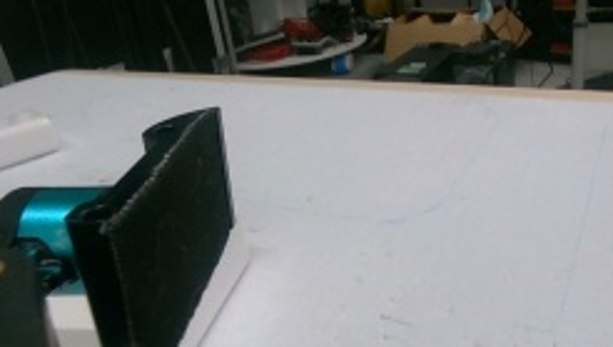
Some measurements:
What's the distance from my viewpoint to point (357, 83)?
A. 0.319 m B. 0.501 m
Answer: B.
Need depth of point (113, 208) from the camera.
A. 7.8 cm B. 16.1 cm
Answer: A.
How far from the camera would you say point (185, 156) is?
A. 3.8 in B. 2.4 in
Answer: A.
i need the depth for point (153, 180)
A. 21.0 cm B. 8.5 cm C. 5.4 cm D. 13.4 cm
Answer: B.
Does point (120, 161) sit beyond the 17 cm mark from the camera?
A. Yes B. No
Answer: A.
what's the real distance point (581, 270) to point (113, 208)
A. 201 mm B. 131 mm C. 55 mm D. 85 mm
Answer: A.
